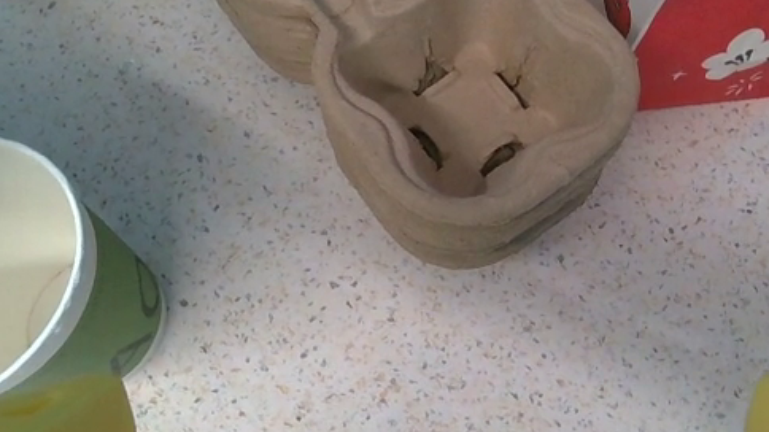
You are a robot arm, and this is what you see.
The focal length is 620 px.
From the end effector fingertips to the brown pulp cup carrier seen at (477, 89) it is 18.5 cm.
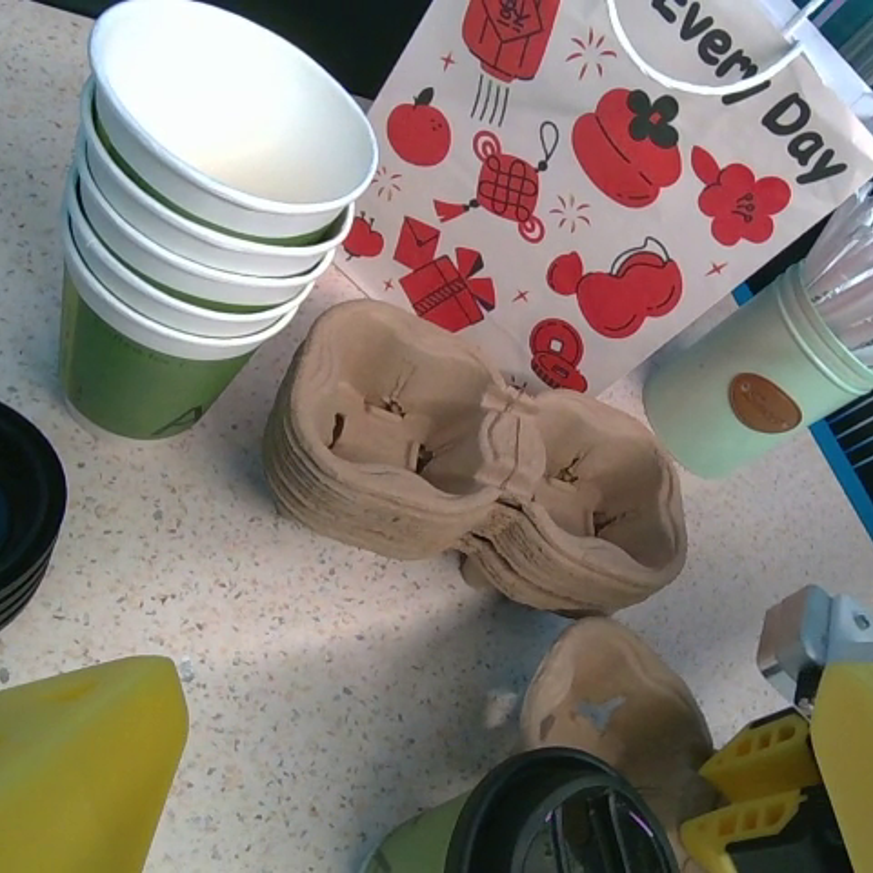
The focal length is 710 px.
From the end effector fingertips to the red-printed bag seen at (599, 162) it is 32.1 cm.
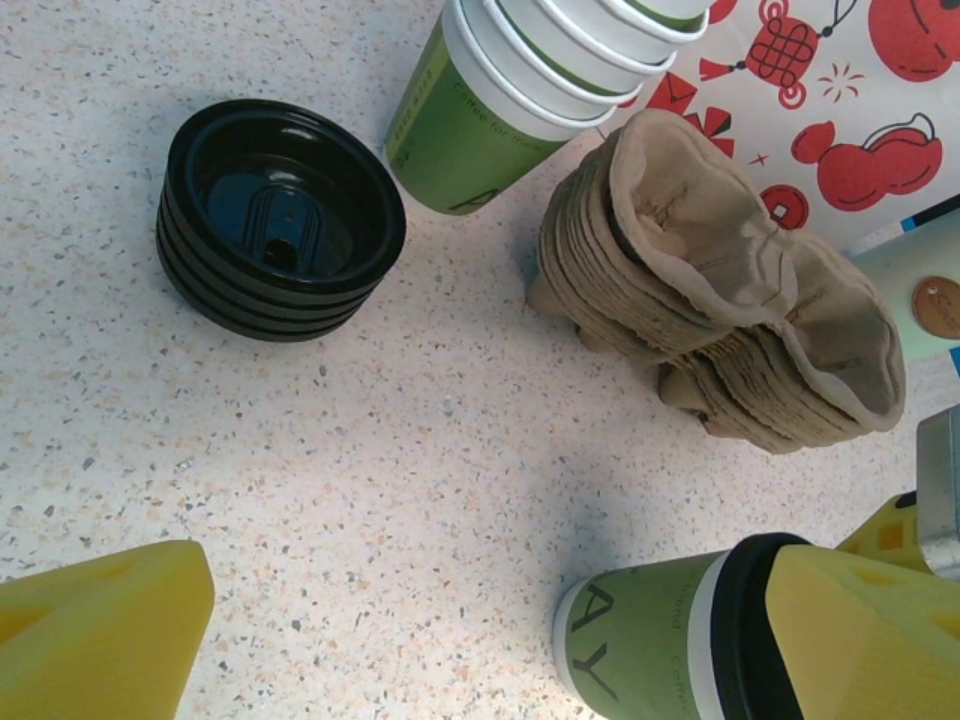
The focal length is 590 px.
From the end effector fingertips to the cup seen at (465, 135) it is 21.0 cm.
